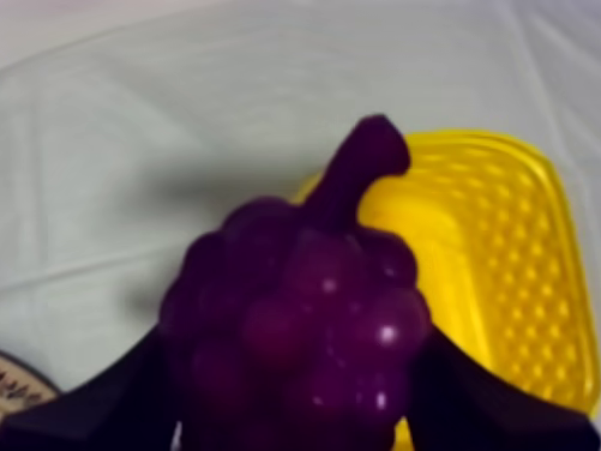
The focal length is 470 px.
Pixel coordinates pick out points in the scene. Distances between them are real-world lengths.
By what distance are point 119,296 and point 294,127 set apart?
7.16 inches

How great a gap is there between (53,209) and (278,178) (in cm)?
17.9

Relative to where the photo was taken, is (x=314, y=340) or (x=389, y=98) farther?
(x=389, y=98)

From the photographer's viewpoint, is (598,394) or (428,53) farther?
(428,53)

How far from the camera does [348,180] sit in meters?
0.104

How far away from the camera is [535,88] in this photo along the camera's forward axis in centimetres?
36.6

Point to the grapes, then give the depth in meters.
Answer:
[296, 319], 0.091 meters

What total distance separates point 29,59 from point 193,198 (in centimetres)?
20.6

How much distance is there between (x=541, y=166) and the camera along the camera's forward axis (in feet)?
0.836

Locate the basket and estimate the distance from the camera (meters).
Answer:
(493,264), 0.320 meters

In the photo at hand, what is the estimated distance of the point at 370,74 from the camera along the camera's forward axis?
357 mm

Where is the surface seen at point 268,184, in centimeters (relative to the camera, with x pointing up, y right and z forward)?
(3.0, -2.4, 34.0)

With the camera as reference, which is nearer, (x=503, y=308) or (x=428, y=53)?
(x=503, y=308)

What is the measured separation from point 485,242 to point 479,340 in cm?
7.5

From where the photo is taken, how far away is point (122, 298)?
0.323 meters

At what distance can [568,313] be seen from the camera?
25.7cm

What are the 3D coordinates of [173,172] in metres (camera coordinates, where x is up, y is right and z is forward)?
(0.040, -0.095, 0.337)

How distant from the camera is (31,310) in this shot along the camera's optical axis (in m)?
0.317

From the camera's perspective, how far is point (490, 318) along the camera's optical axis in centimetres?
32.6
